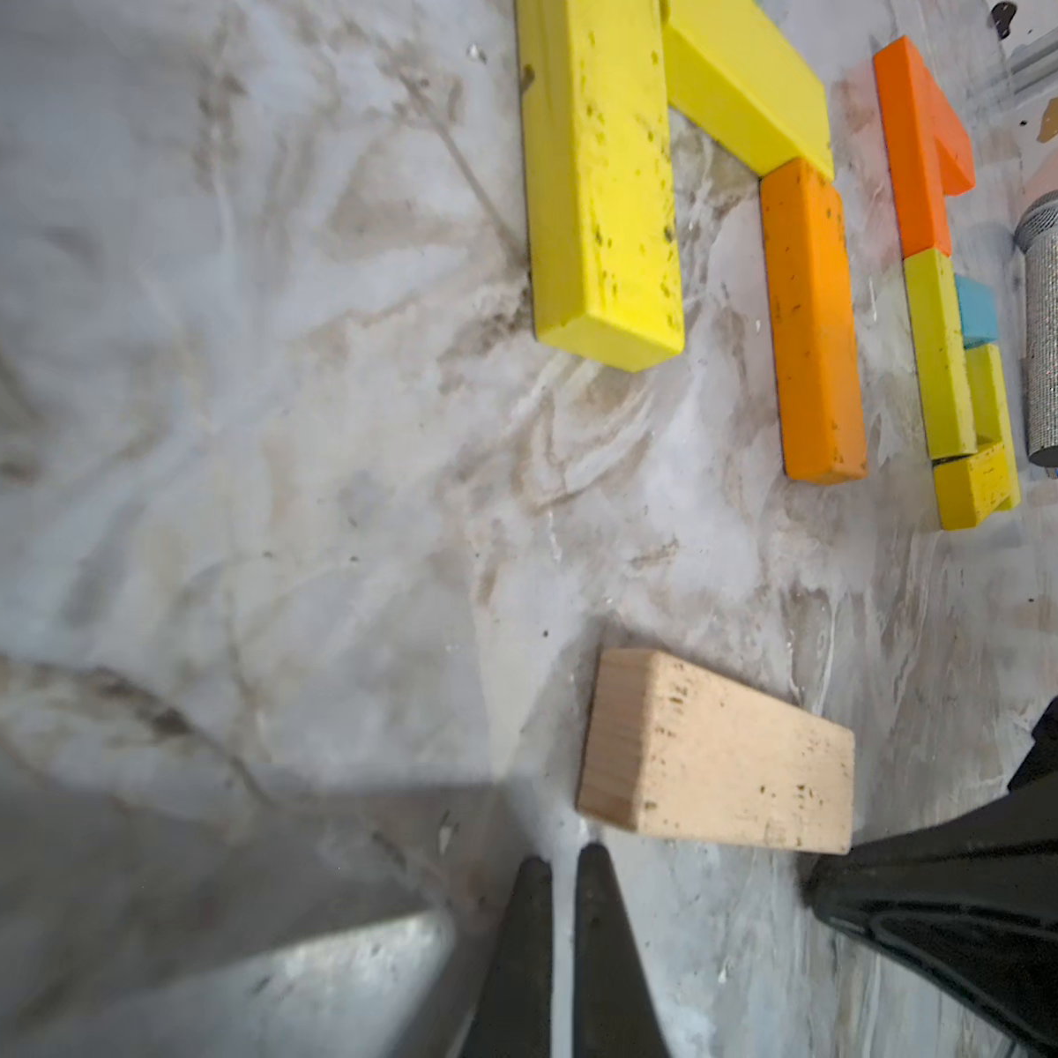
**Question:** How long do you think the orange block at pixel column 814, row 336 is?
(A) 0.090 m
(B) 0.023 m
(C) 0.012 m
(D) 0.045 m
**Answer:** (A) 0.090 m

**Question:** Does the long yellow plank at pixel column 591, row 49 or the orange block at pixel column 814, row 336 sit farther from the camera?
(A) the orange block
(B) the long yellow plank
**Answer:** (A) the orange block

